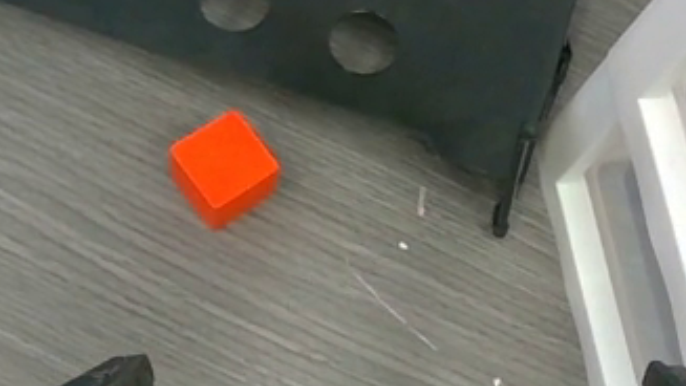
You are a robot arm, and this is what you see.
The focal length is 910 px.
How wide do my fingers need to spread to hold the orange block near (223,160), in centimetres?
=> Approximately 2.8 centimetres.
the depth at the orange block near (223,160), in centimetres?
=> Approximately 27.7 centimetres.
